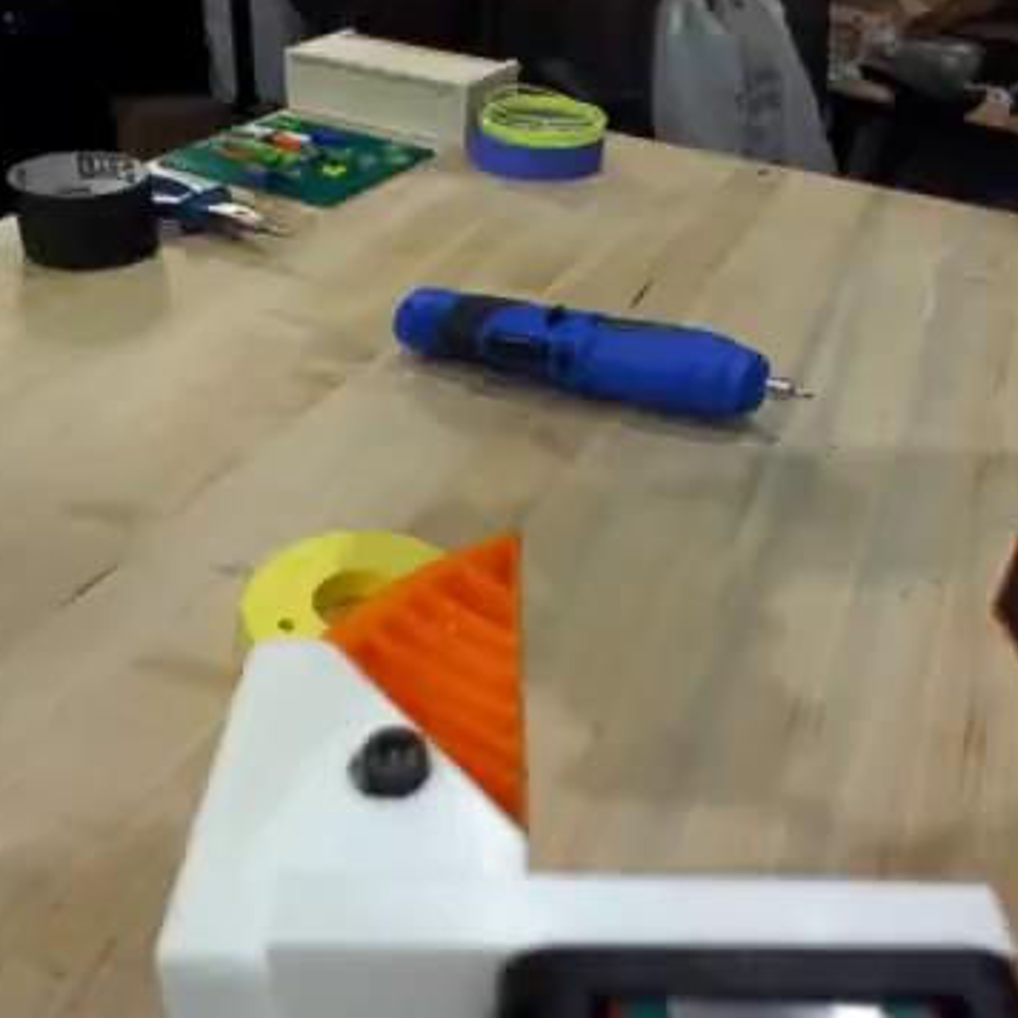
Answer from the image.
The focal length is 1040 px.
The z-distance from the camera to the screwdriver at column 673, row 370 is 21 inches.
Along the camera's viewing axis, the green board at column 330, row 161 is 34 inches out.
Along its longest axis, the screwdriver at column 673, row 370 measures 9 inches.
The segment joining the screwdriver at column 673, row 370 and the green board at column 330, row 161 has a length of 18 inches.
